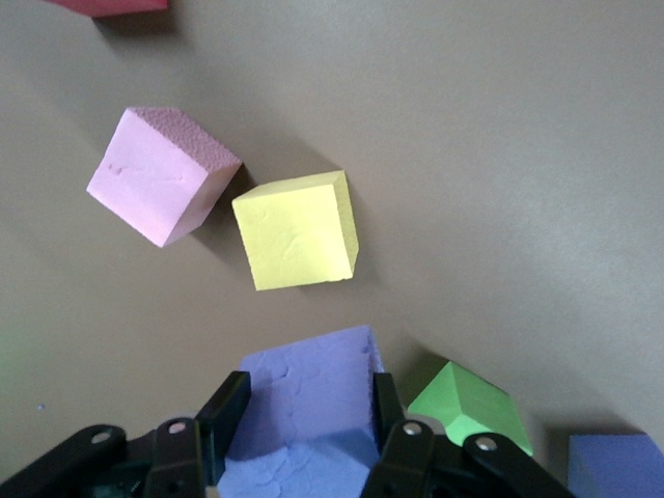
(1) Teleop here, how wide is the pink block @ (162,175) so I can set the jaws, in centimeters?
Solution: approx. 8 centimeters
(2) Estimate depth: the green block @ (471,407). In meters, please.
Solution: approx. 0.28 meters
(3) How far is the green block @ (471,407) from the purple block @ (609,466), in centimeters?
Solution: approx. 12 centimeters
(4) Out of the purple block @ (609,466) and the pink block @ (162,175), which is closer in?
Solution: the pink block
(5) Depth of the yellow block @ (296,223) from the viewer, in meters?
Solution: approx. 0.24 meters
